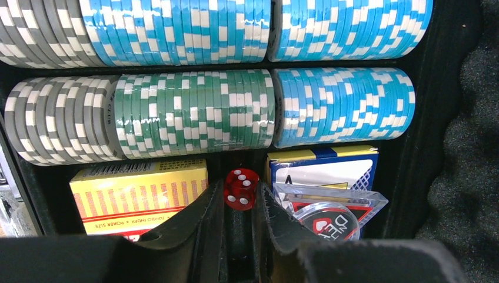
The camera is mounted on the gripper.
[request] Give the horizontal offset in the image from the fingertips to the yellow-and-red card box at (x=138, y=188). Give it in centimeters.
[reply] 5.0 centimetres to the left
[request] sideways move needed to align with the blue card box at (x=322, y=168)? Give it in centimeters.
[reply] 4.7 centimetres to the right
[request] How far is the red die at (x=240, y=188) from where the fingertips are? Give it in centimeters.
[reply] 1.3 centimetres
